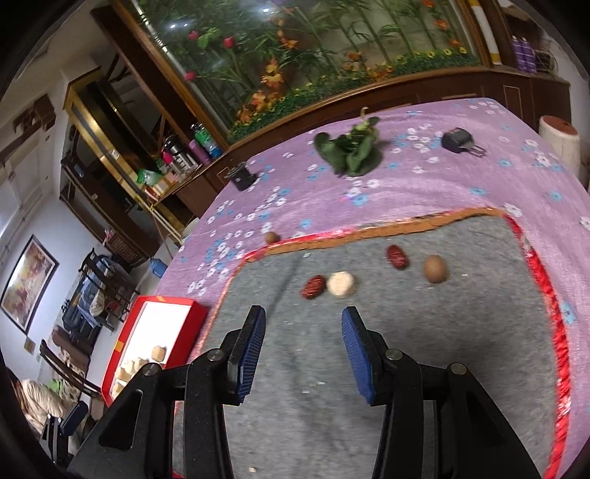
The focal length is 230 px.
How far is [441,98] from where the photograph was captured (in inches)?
32.85

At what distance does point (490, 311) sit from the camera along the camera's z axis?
0.447 ft

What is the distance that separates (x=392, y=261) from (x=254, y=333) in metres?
0.164

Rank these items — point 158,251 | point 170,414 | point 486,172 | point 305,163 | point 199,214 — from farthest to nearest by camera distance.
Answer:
point 158,251, point 199,214, point 305,163, point 486,172, point 170,414

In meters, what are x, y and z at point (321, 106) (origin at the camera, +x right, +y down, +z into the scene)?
(0.113, -0.819, 1.067)

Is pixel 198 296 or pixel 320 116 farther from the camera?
pixel 320 116

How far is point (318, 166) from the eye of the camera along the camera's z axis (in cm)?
46.9

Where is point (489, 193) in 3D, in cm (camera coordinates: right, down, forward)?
(23.7, -7.5, 20.4)

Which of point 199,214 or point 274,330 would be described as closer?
point 274,330

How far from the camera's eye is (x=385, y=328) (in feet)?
0.605

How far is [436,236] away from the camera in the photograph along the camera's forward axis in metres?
0.209

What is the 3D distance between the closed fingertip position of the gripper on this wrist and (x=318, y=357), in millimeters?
92

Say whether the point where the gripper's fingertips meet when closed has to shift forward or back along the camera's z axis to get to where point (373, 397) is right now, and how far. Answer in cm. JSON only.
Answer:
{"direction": "back", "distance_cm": 6.8}

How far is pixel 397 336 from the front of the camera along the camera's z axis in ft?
0.572

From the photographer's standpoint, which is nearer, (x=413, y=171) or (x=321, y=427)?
(x=321, y=427)

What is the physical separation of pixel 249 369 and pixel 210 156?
1.714 m

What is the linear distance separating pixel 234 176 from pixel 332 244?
41.4 centimetres

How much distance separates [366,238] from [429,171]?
16.2cm

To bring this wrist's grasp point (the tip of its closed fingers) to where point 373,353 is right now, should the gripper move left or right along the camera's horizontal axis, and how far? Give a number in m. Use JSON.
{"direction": "right", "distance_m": 0.026}

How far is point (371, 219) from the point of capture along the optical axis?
27.6 cm

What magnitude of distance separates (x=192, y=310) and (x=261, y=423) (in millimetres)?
195

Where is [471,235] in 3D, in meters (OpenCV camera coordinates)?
(0.173, -0.019, 0.183)

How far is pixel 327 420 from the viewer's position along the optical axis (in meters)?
0.151

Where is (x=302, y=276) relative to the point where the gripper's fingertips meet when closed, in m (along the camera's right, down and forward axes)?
(0.000, -0.008, 0.144)

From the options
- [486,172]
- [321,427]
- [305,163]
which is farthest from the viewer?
[305,163]

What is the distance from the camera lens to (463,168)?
255mm

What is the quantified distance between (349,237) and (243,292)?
0.527 feet
